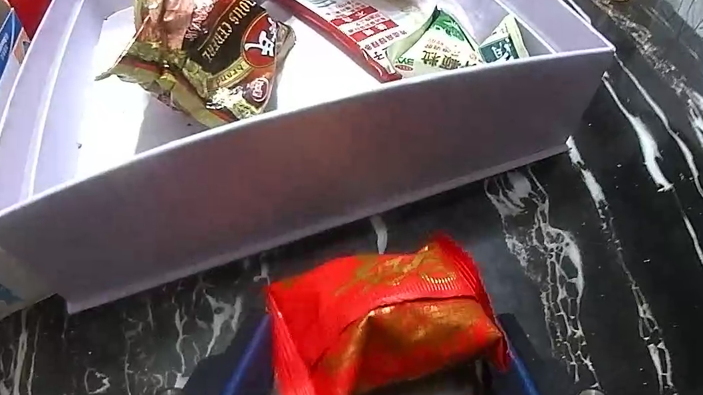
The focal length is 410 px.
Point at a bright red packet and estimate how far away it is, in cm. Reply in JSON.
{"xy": [358, 324], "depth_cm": 9.5}
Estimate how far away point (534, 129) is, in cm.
14.9
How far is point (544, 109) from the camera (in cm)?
13.9
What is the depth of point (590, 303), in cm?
13.5
